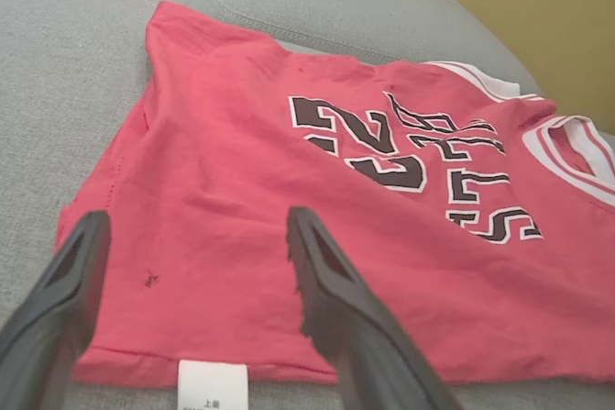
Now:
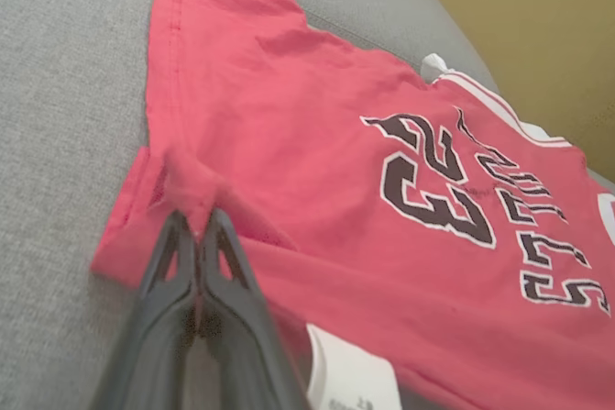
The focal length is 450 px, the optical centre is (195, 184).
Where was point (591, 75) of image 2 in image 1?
out of view
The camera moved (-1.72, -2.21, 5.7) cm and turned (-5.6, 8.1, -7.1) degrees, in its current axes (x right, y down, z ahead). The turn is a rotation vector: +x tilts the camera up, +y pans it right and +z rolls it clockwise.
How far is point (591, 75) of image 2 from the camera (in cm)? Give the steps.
Same point in image 1: out of view, so can't triangulate
Estimated depth ≈ 60.8 cm
